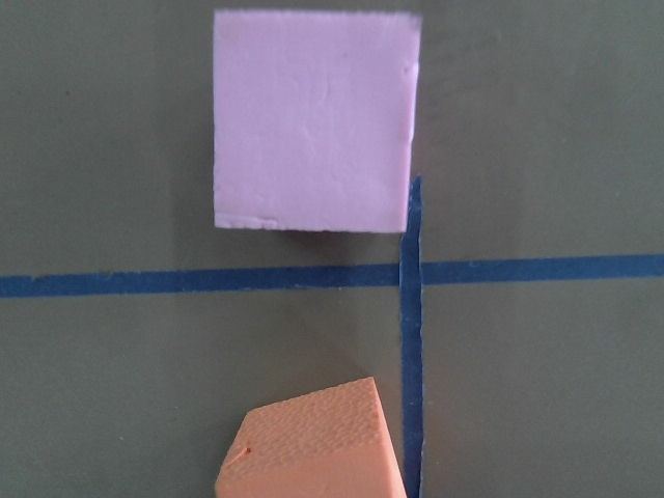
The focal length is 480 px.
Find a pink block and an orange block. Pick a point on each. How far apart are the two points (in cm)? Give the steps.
Pink block: at (314, 87), depth ≈ 14.3 cm
Orange block: at (322, 445), depth ≈ 15.7 cm
Gap across the image ≈ 11.2 cm
Depth gap = 15.7 − 14.3 = 1.4 cm
Straight-line distance = √(gap across the image² + depth gap²) = √(11.2² + 1.4²) = 11.3 cm
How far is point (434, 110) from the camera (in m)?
0.200
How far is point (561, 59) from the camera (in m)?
0.197
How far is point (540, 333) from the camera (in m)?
0.210
